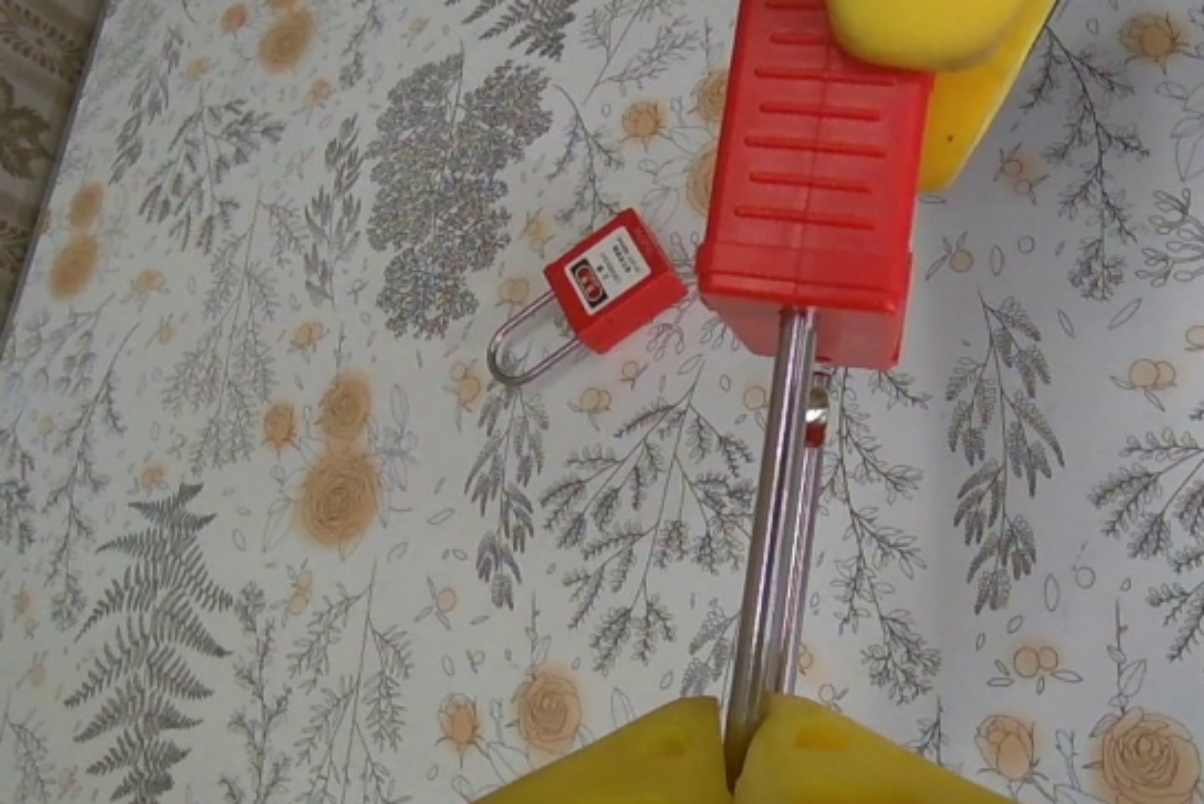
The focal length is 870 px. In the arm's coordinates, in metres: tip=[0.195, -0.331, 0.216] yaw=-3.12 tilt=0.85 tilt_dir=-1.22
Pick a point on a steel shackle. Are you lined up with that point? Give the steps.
Steel shackle: pixel (775, 541)
Spot straight below the gripper: (955, 737)
Gap right in the picture: about 0.010 m (measured in the arm's xy plane; from this camera angle, the point appears left of the landing spot)
Gap up in the picture: about 0.019 m
Picture right, in the arm's axes = (cos(yaw), sin(yaw)) = (cos(-3.12), sin(-3.12)) = (-1.000, -0.022)
Picture up, in the arm's axes = (-sin(yaw), cos(yaw)) = (0.022, -1.000)
Move = gap right * picture right + gap up * picture up = 0.010 * (-1.000, -0.022) + 0.019 * (0.022, -1.000) = (-0.010, -0.019) m
Goal = tip + move = (0.195, -0.331) + (-0.010, -0.019) = (0.185, -0.350) m
Distance to move = sqrt((-0.010)^2 + (-0.019)^2) = 0.021 m
Lined up (within 0.02 m)? 0.021 >= 0.02, so no
